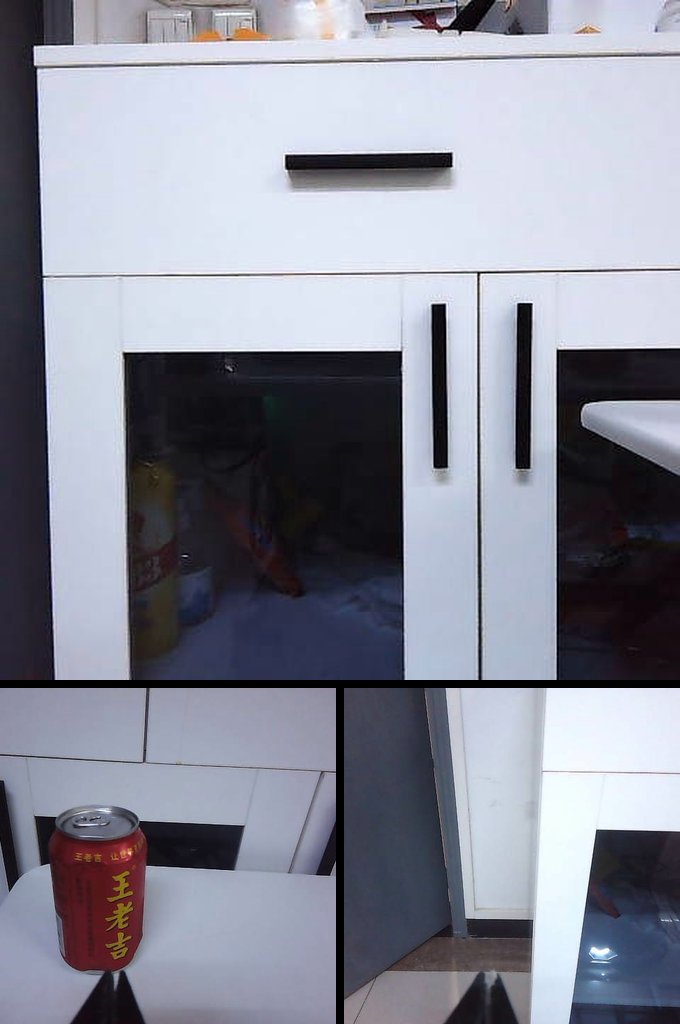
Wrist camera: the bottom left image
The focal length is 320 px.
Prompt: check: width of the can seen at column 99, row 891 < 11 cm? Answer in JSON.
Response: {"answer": true}

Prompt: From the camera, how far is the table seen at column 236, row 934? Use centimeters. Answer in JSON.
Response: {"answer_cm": 28.1}

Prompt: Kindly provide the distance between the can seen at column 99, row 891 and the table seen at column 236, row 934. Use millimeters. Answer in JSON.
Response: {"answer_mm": 148}

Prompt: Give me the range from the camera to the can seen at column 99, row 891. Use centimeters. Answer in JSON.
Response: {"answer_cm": 19.4}

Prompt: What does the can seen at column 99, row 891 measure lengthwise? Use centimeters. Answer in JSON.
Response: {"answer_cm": 11.8}

